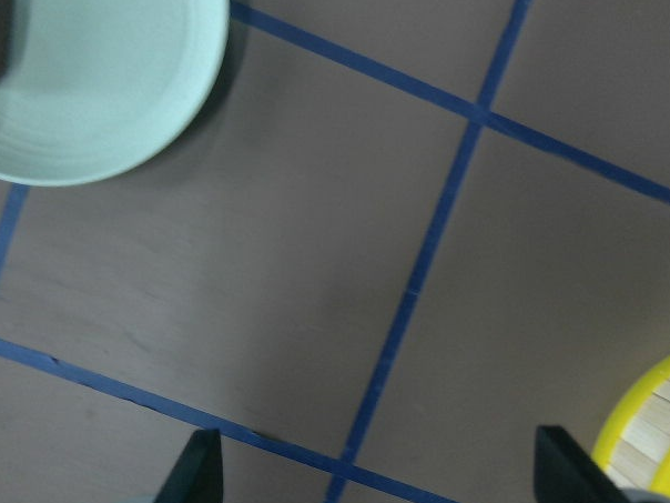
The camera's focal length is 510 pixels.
Looking through the camera, the point at (630, 461) is about 29 cm away.
Relative to the camera, the point at (51, 19) sits at a depth of 30 cm.
By my estimate, the point at (375, 183) is 32 cm from the camera.
